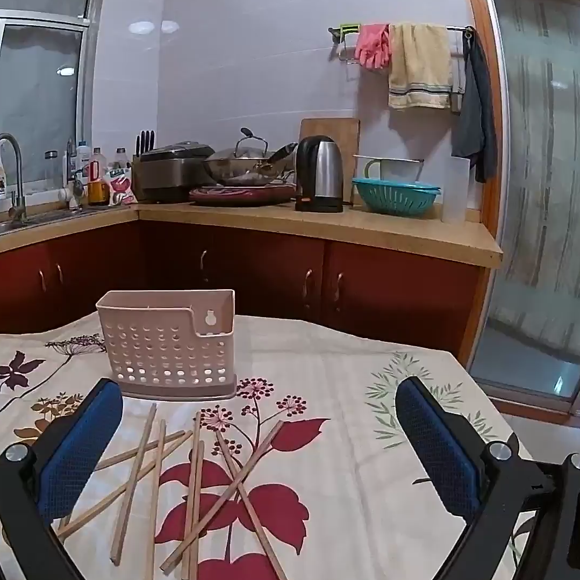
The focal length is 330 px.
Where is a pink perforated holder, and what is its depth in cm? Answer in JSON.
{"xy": [168, 343], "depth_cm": 42.1}
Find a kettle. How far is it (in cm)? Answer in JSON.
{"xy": [317, 154], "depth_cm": 88.9}
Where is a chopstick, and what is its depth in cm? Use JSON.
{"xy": [231, 464], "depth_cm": 34.3}
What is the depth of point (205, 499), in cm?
29.5
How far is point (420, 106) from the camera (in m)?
0.93
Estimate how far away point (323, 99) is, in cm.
120.2
